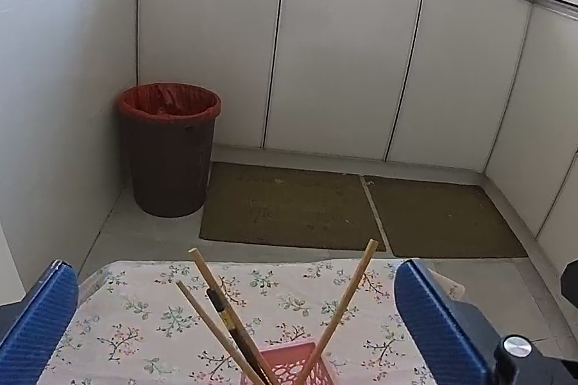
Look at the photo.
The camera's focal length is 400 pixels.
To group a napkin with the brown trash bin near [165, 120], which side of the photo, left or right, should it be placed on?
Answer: left
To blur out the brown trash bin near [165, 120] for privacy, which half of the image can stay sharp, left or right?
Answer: right
